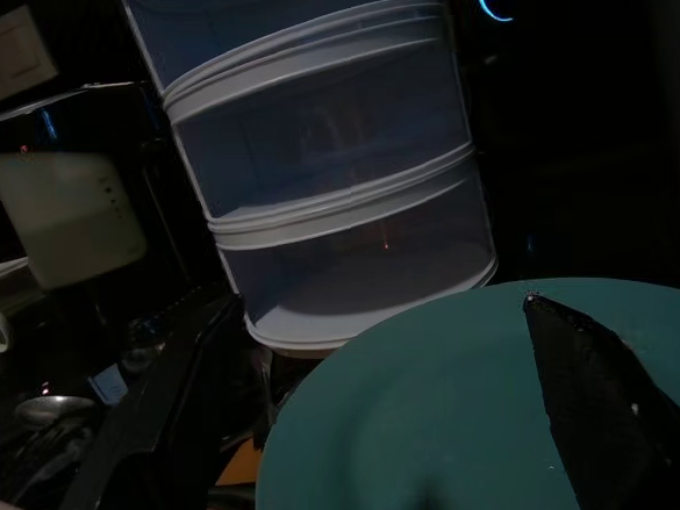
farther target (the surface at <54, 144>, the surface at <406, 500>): The surface at <54, 144>.
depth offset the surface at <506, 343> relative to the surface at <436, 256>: -14.6 centimeters.
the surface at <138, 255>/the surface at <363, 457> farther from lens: The surface at <138, 255>.
